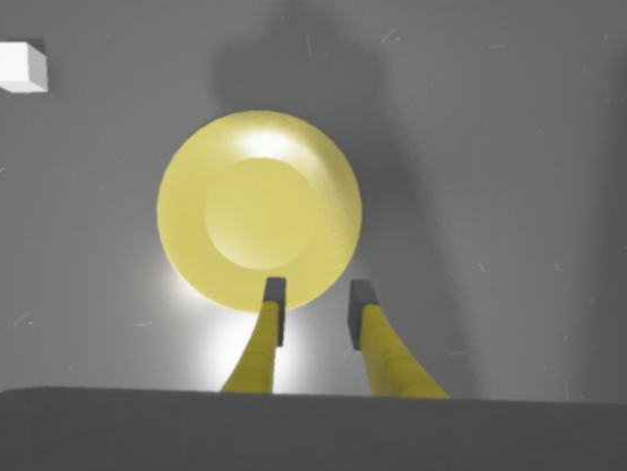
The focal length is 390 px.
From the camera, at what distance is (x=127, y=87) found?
408 millimetres

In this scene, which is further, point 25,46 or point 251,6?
point 251,6

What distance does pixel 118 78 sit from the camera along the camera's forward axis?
0.41 metres

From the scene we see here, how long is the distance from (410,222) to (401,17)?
0.23m

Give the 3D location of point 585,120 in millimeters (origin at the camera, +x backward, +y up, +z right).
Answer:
(-473, 135, 320)

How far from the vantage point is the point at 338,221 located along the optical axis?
0.43 m

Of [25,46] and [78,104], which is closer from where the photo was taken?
[25,46]

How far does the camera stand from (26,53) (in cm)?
36.2

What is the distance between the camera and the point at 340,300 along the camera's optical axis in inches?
17.66

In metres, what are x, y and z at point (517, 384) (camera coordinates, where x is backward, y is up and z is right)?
(-0.480, -0.177, 0.242)

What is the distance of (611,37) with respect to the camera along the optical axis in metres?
0.47

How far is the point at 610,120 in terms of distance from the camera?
47.7cm

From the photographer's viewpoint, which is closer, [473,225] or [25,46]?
[25,46]

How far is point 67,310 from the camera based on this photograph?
41.3cm

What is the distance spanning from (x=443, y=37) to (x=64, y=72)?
416 mm

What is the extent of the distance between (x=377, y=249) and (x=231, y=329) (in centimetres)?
18.7

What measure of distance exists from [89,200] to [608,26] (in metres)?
0.62
